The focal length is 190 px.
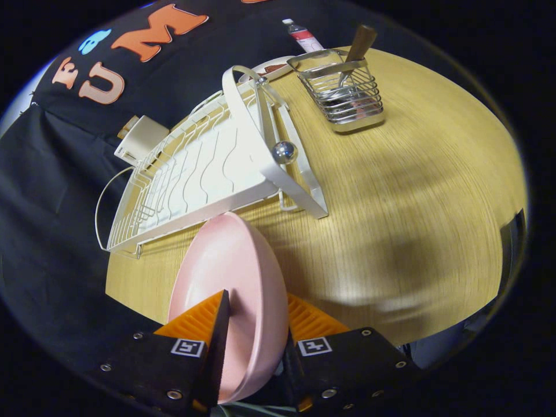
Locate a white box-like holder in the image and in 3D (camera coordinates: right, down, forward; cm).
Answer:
(141,142), at (-44.0, -26.4, 47.3)

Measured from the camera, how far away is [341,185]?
0.185m

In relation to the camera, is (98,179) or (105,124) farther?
(98,179)

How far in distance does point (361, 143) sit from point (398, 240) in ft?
0.413

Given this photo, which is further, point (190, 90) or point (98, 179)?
point (98, 179)

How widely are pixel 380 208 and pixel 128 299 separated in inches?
20.44

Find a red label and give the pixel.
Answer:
[302,36]

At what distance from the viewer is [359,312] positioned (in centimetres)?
12.3

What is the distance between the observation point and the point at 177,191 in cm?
32.8

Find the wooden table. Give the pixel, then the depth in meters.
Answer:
(412, 191), 0.142 meters

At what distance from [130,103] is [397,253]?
3.506 feet

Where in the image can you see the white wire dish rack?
(204, 168)

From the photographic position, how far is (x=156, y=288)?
0.819ft

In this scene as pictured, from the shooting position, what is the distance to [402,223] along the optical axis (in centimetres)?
13.8

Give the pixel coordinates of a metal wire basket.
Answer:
(346, 92)

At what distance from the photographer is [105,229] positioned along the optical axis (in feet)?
2.303

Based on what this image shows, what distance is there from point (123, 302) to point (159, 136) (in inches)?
25.43

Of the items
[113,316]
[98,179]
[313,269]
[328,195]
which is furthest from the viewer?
[98,179]

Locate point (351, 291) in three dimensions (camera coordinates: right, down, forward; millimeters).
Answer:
(64, 77, 136)

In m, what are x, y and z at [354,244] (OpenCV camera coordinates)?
(0.068, 0.034, 0.154)

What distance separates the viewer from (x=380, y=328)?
0.105 metres

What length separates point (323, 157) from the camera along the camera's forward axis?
212 millimetres

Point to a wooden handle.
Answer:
[357,50]
